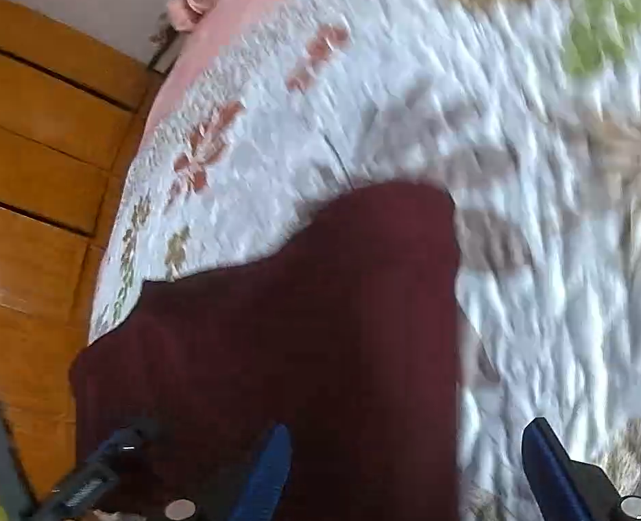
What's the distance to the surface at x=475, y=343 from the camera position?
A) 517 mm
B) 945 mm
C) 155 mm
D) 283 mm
C
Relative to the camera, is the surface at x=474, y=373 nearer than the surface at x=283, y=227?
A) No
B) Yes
B
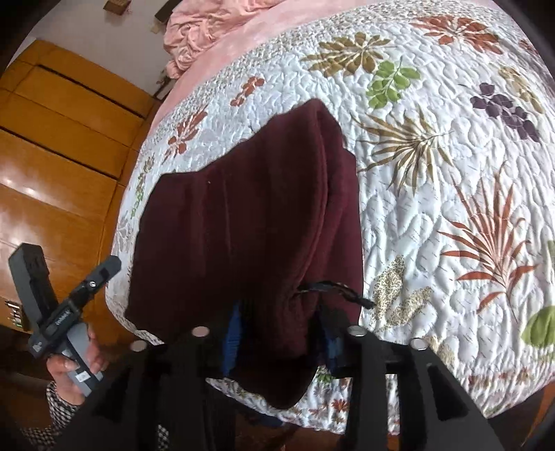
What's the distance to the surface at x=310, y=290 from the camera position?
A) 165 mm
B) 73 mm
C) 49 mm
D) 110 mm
D
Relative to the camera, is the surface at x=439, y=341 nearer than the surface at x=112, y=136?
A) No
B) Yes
B
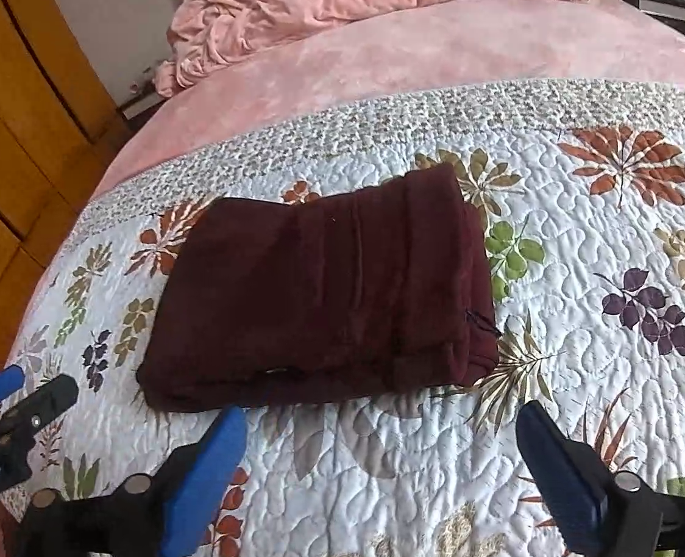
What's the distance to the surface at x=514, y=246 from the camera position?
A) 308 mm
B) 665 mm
A
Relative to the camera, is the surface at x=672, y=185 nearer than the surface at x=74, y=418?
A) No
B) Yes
B
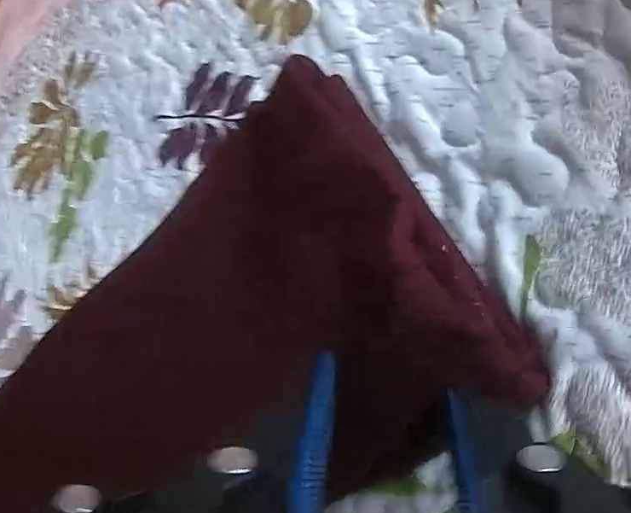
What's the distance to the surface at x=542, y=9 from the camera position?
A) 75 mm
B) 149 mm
B
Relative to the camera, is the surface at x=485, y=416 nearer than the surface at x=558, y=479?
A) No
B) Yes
A
